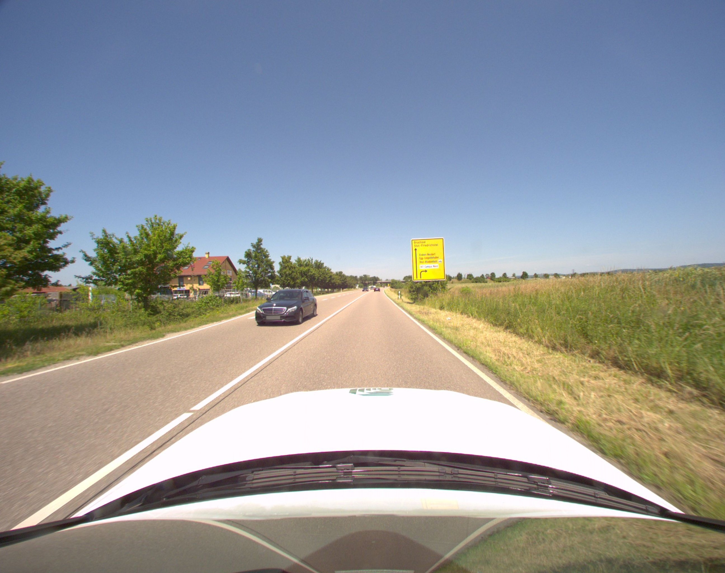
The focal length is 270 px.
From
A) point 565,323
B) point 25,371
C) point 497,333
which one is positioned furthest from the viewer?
point 497,333

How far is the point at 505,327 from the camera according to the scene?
28.9 feet

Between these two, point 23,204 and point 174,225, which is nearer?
point 23,204

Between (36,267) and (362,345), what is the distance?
15558mm

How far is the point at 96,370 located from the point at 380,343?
5.84 meters

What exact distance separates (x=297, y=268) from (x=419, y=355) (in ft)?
141

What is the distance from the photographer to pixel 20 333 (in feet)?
46.0

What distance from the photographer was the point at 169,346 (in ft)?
23.5

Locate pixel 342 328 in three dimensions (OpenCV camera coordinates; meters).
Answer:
(-0.94, 1.58, 9.98)

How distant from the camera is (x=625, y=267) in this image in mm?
10441

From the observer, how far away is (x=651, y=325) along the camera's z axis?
4.85m

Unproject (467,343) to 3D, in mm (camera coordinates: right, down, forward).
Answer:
(2423, 1401, 6582)

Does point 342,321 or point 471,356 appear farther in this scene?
point 342,321

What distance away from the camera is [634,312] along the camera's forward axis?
5.85 m

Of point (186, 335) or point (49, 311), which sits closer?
point (186, 335)

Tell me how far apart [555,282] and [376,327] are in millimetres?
9558

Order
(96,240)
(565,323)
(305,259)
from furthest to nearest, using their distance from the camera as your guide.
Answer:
(305,259), (96,240), (565,323)

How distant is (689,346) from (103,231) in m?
21.6

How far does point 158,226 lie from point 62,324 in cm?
834

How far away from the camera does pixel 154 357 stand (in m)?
6.03

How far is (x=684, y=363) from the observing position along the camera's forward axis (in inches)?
155

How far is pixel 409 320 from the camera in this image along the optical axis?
11931 mm

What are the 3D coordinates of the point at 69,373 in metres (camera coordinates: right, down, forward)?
(-5.37, 1.58, 4.90)
